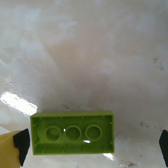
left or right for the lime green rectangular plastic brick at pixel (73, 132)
left
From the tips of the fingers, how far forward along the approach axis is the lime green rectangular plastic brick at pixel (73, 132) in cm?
about 1.4 cm
